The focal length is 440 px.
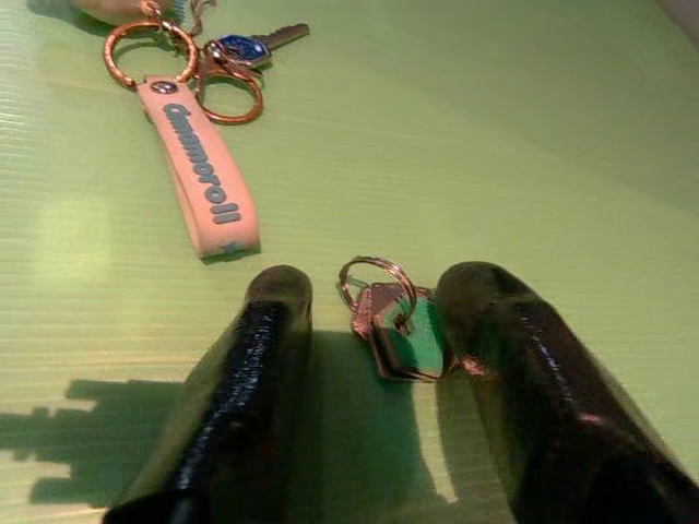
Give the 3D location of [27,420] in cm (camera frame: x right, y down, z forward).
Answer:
(-6.0, 3.0, 8.2)

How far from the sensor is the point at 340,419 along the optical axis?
0.316 feet

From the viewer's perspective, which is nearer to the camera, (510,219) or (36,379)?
(36,379)

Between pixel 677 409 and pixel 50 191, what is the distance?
17.7cm

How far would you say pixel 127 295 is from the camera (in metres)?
0.10

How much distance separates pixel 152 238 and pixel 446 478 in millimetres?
89

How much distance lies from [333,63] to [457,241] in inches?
3.45

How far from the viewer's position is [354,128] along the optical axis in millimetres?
155

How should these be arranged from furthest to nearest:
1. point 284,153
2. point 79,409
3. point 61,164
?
point 284,153
point 61,164
point 79,409

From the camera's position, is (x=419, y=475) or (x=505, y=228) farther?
(x=505, y=228)

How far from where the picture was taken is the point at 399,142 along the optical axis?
158 millimetres

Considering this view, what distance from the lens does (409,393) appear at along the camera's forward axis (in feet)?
0.34

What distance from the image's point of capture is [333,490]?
0.297 feet

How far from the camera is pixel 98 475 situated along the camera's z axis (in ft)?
0.27

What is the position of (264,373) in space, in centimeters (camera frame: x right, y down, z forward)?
(-1.3, 1.8, 6.9)

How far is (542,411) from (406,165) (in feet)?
0.35

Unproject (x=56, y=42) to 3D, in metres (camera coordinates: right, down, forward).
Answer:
(-0.089, -0.066, 0.135)

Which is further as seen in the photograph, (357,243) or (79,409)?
(357,243)

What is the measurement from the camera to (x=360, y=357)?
106 mm

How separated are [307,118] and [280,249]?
5.6cm

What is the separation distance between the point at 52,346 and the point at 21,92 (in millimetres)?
77

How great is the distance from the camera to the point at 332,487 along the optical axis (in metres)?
0.09

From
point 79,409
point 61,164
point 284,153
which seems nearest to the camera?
point 79,409
